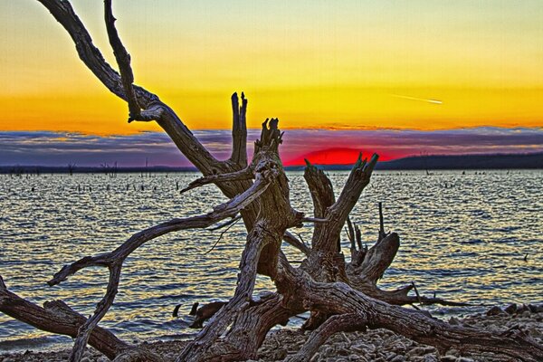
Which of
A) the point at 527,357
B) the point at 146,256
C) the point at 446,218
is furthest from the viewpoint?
the point at 446,218

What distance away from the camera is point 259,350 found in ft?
32.6

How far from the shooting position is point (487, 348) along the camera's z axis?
721 cm

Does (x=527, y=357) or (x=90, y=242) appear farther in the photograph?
(x=90, y=242)

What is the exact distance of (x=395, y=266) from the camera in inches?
886

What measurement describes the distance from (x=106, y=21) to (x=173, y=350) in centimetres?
741

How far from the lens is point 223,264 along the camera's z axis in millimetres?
23406

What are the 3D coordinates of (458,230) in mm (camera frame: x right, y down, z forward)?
(10624, 2804, 36594)

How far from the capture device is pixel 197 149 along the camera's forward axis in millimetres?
7992

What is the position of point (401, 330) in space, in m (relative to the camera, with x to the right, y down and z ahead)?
(1.51, 1.75, 7.50)

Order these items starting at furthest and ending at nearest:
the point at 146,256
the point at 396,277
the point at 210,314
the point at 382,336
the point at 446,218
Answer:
the point at 446,218 → the point at 146,256 → the point at 396,277 → the point at 210,314 → the point at 382,336

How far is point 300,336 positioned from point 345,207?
101 inches

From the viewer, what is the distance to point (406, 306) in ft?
50.7

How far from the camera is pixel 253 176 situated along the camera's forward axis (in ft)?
22.9

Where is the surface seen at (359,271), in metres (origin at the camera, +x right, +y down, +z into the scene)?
(1.56, 1.60, 11.41)

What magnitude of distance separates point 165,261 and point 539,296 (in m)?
13.5

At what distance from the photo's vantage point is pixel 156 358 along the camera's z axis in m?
7.82

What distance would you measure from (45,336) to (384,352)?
7.65 m

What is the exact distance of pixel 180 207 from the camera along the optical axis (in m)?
65.2

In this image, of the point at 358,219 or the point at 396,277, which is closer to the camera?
the point at 396,277

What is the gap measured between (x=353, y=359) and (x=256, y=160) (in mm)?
3105

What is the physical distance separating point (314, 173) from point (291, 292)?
2.58 m

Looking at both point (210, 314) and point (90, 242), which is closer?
point (210, 314)
